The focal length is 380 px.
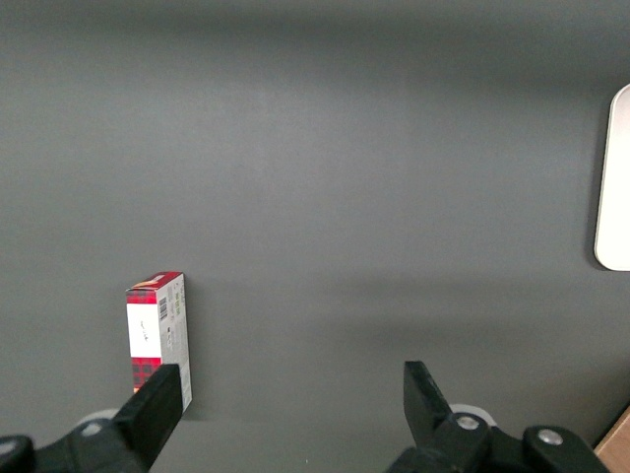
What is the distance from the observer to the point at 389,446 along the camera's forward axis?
61.5 centimetres

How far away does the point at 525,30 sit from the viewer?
1.686ft

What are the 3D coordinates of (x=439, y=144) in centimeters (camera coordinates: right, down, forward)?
(17.1, -13.6, 53.4)

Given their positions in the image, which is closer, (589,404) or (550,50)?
(550,50)

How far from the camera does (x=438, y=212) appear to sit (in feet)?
1.80

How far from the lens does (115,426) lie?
3.93 inches

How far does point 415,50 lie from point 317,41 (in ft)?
0.44

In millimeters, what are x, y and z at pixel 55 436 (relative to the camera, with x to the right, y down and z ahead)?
(-439, 325, 637)

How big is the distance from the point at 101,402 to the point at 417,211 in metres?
0.58

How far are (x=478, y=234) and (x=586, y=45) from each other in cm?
29.0

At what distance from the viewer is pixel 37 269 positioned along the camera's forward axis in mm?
557

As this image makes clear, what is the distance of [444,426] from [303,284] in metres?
0.47

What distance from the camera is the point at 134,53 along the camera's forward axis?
520 mm

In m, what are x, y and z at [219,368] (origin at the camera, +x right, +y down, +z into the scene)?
(-0.151, 0.193, 0.581)

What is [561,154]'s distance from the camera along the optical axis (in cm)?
53.7

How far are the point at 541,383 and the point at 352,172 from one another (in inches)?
17.02

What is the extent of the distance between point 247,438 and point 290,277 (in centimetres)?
26.7

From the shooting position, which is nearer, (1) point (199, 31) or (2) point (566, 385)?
(1) point (199, 31)

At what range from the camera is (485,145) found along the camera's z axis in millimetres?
535

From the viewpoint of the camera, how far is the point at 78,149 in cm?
53.6
